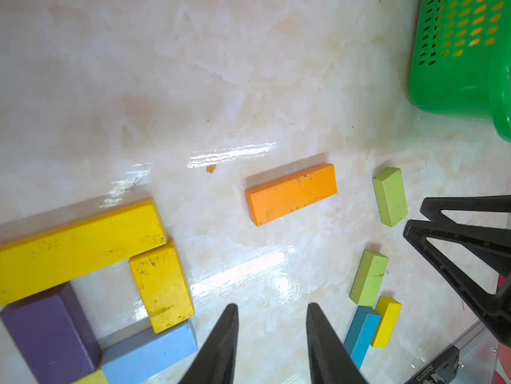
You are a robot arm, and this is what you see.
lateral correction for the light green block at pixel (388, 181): right
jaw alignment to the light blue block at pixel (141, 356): left by 10 centimetres and down by 9 centimetres
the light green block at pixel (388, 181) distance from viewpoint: 24 centimetres
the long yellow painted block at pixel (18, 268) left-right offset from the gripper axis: left by 15 centimetres
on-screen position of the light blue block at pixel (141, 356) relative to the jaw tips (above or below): below
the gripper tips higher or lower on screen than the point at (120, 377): higher
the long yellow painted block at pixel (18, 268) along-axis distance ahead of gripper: 3 centimetres
